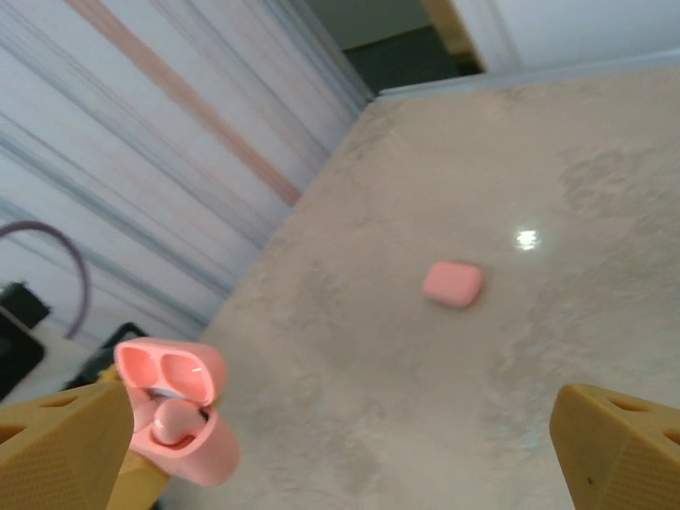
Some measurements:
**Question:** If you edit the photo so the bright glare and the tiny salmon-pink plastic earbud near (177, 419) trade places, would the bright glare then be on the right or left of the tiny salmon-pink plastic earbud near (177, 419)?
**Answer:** left

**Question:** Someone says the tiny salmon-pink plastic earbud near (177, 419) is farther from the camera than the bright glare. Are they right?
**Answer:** no

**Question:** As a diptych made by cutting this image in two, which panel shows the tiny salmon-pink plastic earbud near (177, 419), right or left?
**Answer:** left

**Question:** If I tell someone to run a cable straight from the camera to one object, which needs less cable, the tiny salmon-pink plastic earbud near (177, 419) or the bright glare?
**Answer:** the tiny salmon-pink plastic earbud

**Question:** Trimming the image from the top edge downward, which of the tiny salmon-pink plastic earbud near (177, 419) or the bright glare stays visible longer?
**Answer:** the tiny salmon-pink plastic earbud

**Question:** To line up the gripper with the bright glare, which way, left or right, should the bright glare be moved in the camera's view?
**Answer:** left

